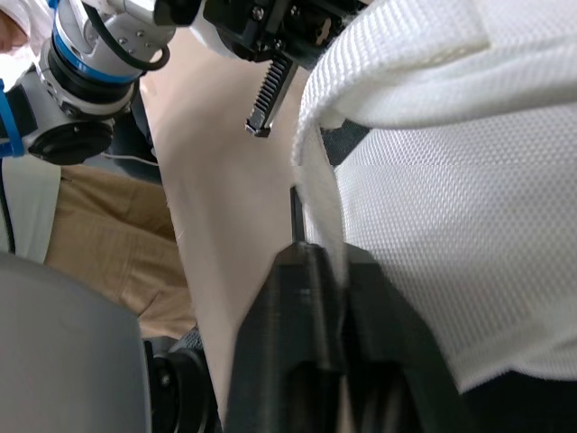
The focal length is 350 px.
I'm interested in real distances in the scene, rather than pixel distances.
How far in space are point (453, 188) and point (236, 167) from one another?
174 millimetres

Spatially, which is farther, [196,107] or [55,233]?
[55,233]

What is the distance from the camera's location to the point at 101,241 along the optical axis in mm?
649

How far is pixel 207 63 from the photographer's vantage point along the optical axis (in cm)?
32.0

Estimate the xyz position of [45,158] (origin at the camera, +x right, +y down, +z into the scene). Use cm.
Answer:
(-20.6, -5.0, 29.1)

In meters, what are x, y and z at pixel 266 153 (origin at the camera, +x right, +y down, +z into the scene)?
(-0.016, -0.041, 0.226)

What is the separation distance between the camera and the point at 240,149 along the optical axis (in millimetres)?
246

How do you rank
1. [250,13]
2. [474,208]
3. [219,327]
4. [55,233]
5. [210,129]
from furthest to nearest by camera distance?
[55,233] → [210,129] → [219,327] → [250,13] → [474,208]

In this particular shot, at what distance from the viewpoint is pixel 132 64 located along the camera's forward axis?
0.243 m

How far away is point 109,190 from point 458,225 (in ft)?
2.510

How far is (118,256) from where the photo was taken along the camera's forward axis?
2.171 ft

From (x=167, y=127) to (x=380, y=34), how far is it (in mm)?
314

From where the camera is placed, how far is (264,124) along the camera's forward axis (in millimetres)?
184

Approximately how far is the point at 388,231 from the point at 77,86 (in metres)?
0.262

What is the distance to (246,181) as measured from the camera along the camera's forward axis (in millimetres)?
231

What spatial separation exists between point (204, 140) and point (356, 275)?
242 mm

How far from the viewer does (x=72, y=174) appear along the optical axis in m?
0.691

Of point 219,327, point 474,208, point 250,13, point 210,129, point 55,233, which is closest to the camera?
point 474,208

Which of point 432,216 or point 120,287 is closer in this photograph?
point 432,216

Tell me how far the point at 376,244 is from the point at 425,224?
1.5 cm

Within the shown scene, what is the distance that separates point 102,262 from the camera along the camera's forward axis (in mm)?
642

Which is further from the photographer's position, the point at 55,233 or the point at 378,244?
the point at 55,233

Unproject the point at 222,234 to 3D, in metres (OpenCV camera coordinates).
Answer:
(-0.045, 0.011, 0.232)
